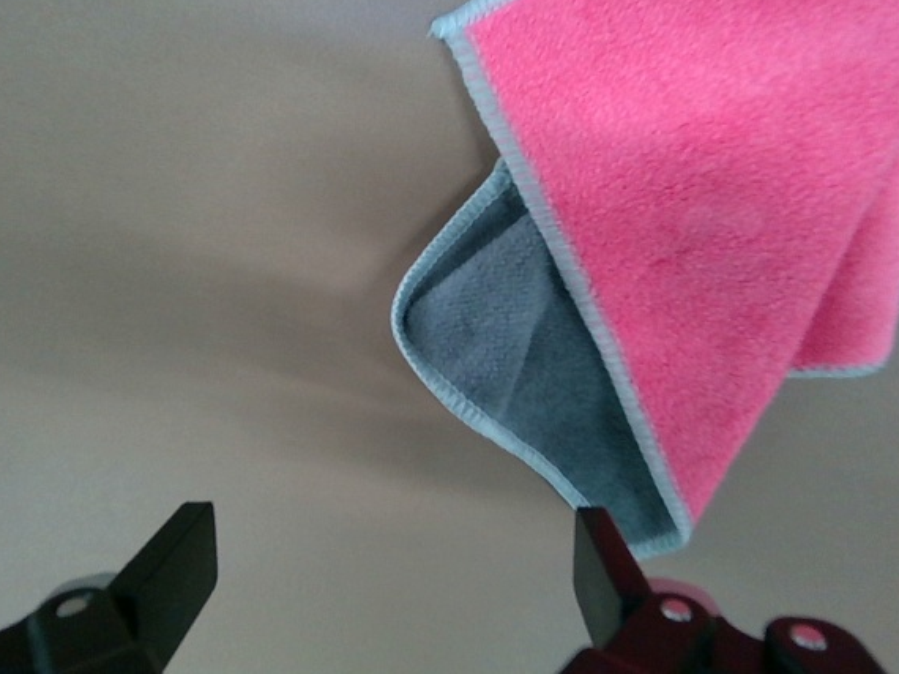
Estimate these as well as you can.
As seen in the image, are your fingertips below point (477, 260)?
Yes.
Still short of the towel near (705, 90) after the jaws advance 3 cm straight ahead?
no
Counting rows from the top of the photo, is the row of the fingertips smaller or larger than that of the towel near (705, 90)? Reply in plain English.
The row number is larger for the fingertips.
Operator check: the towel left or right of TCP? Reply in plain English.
It's right for the towel.
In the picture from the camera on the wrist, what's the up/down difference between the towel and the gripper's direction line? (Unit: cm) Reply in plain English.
Moving 12 cm up aligns it.
